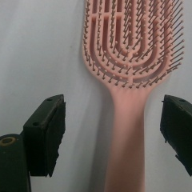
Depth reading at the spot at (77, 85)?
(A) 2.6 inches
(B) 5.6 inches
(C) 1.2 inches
B
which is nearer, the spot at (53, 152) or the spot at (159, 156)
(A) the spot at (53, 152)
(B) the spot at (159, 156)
A
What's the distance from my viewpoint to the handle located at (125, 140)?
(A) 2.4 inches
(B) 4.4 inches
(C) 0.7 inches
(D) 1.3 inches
B
